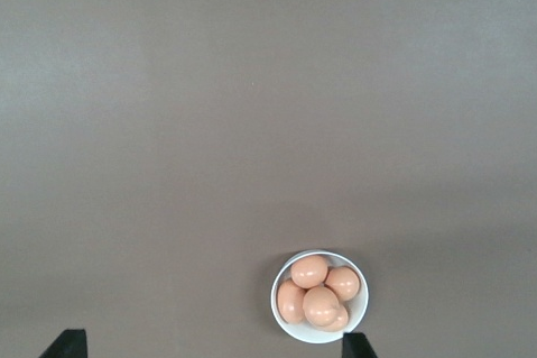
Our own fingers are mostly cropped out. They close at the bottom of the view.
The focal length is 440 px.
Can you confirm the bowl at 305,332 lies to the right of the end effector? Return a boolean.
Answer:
True
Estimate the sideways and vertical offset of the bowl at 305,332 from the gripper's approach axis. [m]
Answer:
Right by 0.087 m, down by 0.168 m
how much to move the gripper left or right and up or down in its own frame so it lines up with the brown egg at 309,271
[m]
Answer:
Right by 0.089 m, down by 0.085 m
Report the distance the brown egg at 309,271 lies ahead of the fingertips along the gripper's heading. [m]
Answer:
Around 0.347 m
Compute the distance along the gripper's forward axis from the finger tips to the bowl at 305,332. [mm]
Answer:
Around 357 mm
